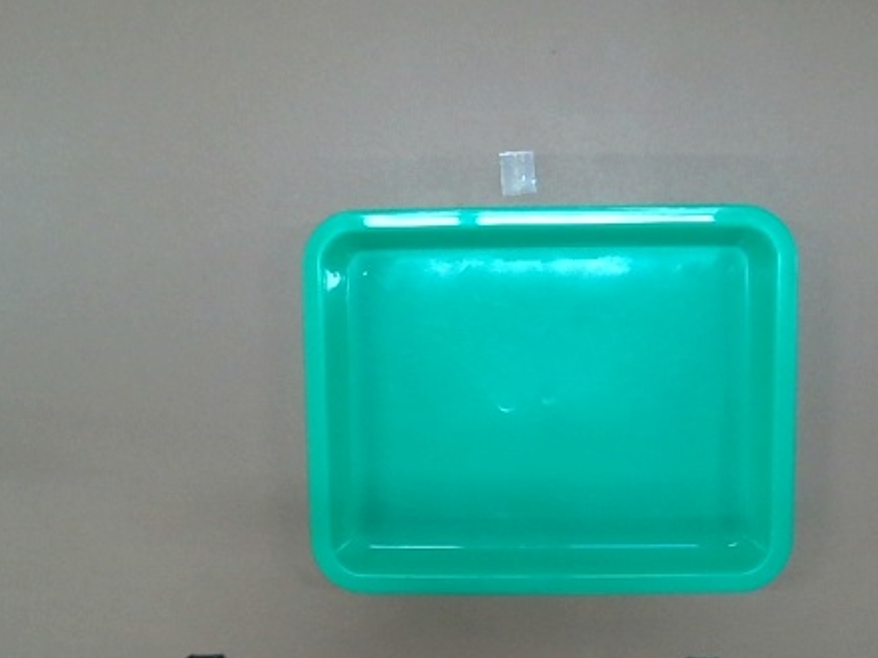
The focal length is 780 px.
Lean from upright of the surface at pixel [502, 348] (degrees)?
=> Approximately 90 degrees.
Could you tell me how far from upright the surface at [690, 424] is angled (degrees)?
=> Approximately 89 degrees.
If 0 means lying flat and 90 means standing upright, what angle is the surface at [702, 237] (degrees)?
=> Approximately 55 degrees.
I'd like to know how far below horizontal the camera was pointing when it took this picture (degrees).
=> Approximately 83 degrees.
